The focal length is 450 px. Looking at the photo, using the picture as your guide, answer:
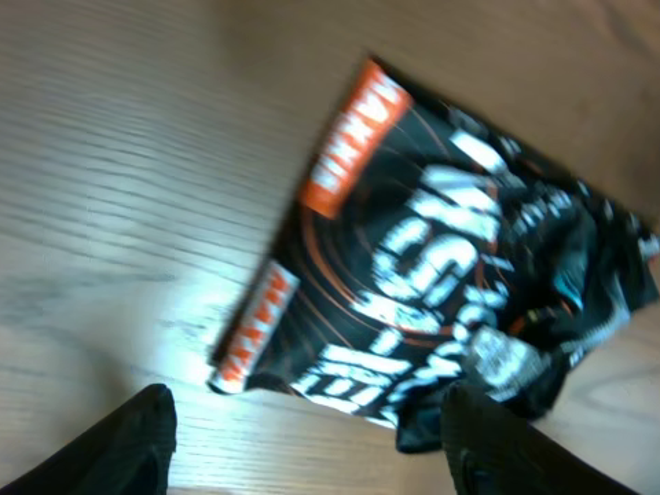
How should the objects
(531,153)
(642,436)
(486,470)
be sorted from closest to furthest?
(486,470) < (531,153) < (642,436)

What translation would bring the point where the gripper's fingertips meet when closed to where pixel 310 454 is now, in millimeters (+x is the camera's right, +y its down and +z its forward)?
(-9, 115, 225)

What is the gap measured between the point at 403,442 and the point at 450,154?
0.17 metres

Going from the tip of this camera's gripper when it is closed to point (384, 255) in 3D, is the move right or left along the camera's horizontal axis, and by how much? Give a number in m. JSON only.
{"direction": "right", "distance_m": 0.031}

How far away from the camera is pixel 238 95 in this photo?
207 mm

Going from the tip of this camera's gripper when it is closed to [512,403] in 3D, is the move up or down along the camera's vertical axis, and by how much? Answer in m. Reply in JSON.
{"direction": "down", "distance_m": 0.059}

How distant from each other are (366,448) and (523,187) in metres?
0.22

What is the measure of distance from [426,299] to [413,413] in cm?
8.4

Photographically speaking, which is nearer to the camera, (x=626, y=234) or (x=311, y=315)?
(x=311, y=315)

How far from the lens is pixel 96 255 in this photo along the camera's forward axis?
0.22 m

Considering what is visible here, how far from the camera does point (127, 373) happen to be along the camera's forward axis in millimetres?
256

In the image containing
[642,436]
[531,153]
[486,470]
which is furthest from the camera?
[642,436]

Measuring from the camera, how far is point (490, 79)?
0.23m

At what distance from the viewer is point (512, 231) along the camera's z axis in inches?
9.25

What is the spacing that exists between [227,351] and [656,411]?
0.38 meters

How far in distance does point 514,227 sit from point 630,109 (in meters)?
0.11

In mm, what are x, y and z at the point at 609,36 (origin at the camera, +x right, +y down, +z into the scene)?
(147, -111, 239)

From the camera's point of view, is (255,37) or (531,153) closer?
(255,37)

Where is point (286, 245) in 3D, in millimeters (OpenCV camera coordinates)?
(-22, -1, 225)

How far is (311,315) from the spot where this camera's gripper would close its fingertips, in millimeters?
127

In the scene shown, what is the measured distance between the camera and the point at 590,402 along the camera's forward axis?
1.216 feet

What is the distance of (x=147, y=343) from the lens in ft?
0.82

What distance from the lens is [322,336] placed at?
226 millimetres

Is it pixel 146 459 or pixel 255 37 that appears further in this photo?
pixel 255 37

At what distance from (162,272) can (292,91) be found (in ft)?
0.38

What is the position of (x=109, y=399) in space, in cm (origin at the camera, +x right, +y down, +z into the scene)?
(-13.3, 9.1, 26.1)

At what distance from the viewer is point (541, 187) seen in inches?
9.29
